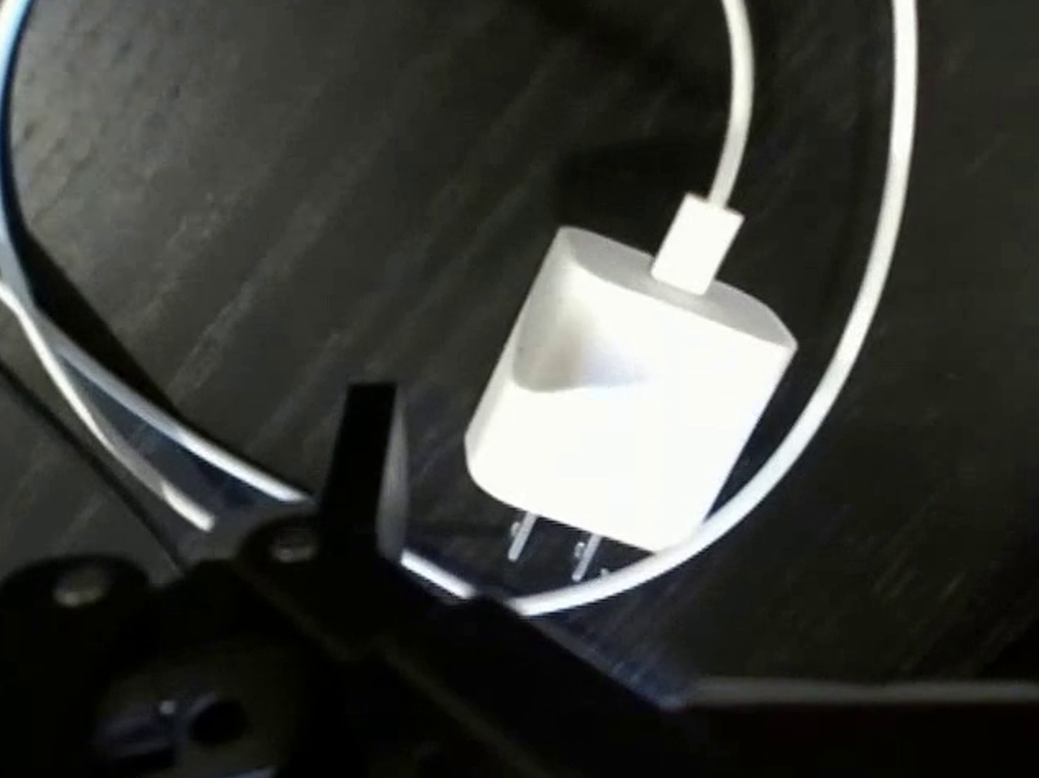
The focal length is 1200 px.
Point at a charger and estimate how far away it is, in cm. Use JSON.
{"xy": [644, 359], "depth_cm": 18.9}
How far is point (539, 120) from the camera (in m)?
0.21
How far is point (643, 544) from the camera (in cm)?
20.1
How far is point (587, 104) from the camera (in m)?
0.21
